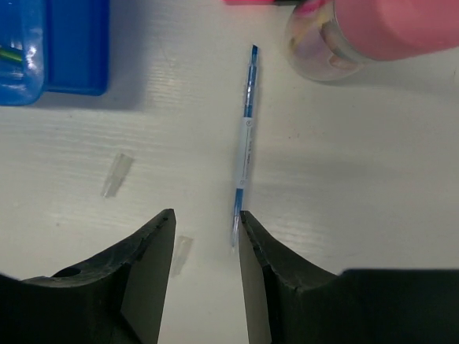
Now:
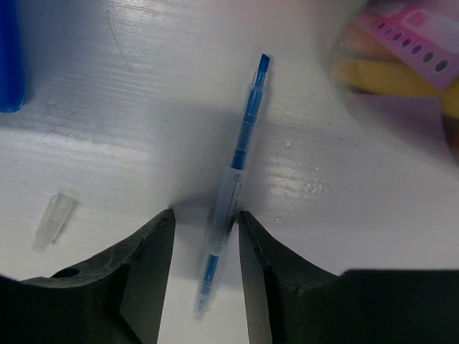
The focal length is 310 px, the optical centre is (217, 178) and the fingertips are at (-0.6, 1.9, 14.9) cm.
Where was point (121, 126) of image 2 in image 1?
[165, 106]
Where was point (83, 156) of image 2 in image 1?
[139, 126]
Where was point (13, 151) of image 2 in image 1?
[94, 126]
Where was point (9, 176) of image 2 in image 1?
[89, 144]
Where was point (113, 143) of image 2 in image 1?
[160, 116]
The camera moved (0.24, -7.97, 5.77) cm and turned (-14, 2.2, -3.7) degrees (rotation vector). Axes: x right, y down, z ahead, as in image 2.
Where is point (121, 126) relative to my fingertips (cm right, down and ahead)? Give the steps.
Same point in image 1: (165, 106)
Lens distortion: small
Without the rotation = (165, 106) rotated by (14, -2.2, 3.7) degrees = (155, 15)
Disparity in y = 15 − 126 = -111 px
Pixels from centre = 15 − 178 = -163 px
Depth = (focal length × move down − pixels from centre × move ahead) ÷ disparity = (310 × (-7.97) − (-163) × 5.77) ÷ (-111) = (-2470.7 − (-940.51)) ÷ (-111) = -1530.19 ÷ (-111) = 13.8 cm
Right of the camera = (x − centre x) × depth ÷ focal length = (121 − 217) × 13.8 ÷ 310 = -4.3 cm
Down from the camera = (y − centre y) × depth ÷ focal length = (126 − 178) × 13.8 ÷ 310 = -2.3 cm
From the fingertips = (right, down, depth) − fingertips = (-4.3, -2.3, 13.8) − (-0.6, 1.9, 14.9) = (-3.7, -4.2, -1.1) cm
Between the fingers? no
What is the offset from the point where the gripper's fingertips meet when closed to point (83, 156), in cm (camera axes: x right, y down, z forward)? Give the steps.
Same point in image 1: (139, 126)
Lens distortion: small
Without the rotation = (139, 126) rotated by (14, -2.2, 3.7) degrees = (126, 36)
Disparity in y = 36 − 156 = -120 px
Pixels from centre = 36 − 178 = -142 px
Depth = (focal length × move down − pixels from centre × move ahead) ÷ disparity = (310 × (-7.97) − (-142) × 5.77) ÷ (-120) = (-2470.7 − (-819.34)) ÷ (-120) = -1651.36 ÷ (-120) = 13.8 cm
Right of the camera = (x − centre x) × depth ÷ focal length = (83 − 217) × 13.8 ÷ 310 = -6.0 cm
Down from the camera = (y − centre y) × depth ÷ focal length = (156 − 178) × 13.8 ÷ 310 = -1.0 cm
From the fingertips = (right, down, depth) − fingertips = (-6.0, -1.0, 13.8) − (-0.6, 1.9, 14.9) = (-5.4, -2.9, -1.1) cm
Between the fingers? no
